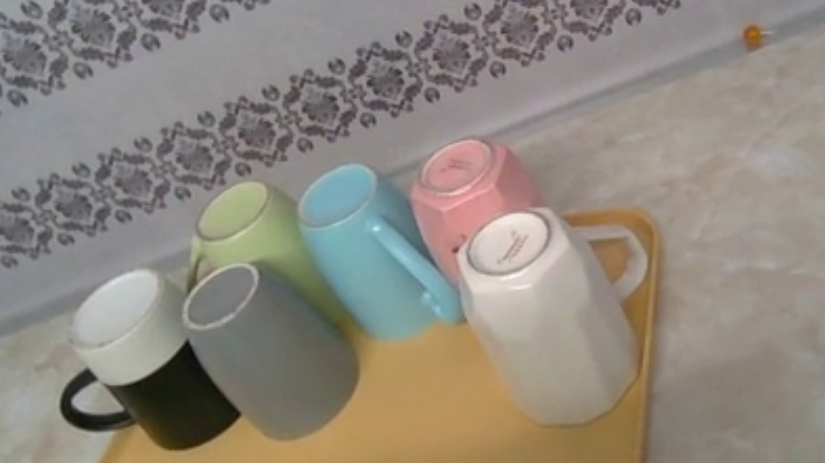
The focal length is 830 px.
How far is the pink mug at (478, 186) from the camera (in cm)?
49.3
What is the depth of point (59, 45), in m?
0.620
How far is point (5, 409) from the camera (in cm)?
66.1
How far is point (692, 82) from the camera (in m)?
0.655
